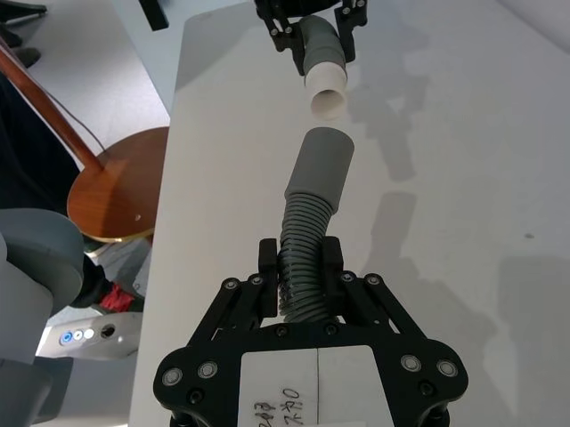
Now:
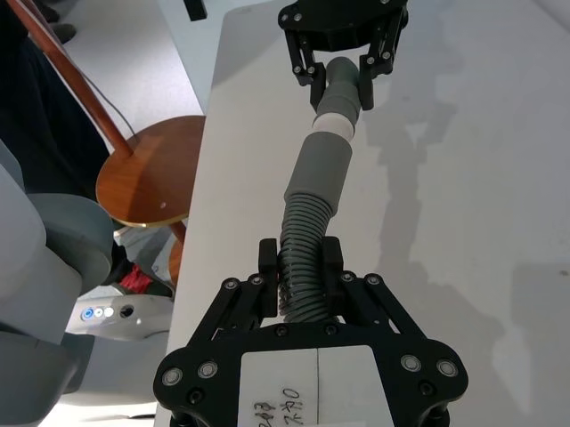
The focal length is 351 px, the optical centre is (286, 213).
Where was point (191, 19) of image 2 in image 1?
[153, 29]
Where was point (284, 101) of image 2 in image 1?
[247, 98]
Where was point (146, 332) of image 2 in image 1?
[128, 349]
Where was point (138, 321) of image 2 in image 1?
[120, 339]
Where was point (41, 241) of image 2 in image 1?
[1, 255]
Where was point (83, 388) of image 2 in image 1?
[62, 414]
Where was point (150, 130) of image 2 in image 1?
[121, 144]
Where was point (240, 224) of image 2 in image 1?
[209, 220]
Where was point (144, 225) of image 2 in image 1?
[120, 240]
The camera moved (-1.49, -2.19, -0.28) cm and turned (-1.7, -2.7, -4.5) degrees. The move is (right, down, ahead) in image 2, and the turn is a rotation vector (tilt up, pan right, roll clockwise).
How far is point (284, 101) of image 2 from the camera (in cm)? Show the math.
Same point in image 1: (247, 98)
Lens distortion: small
Without the rotation = (247, 98) rotated by (1.7, 2.7, 4.5) degrees = (273, 85)
Shift in y = 85 - 101 = -16 px
Pixels from centre = 85 - 213 = -128 px
Depth = (focal length * move down - pixels from centre * move ahead) / shift = (351 * (-2.19) - (-128) * (-0.28)) / (-16) = (-768.69 - 35.84) / (-16) = -804.53 / (-16) = 50.3 cm
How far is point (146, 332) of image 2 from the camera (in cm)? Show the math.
Same point in image 1: (128, 349)
Lens distortion: small
Without the rotation = (128, 349) rotated by (1.7, 2.7, 4.5) degrees = (140, 323)
Shift in y = 323 - 332 = -9 px, too small to triangulate
Depth by eye: about 93.7 cm
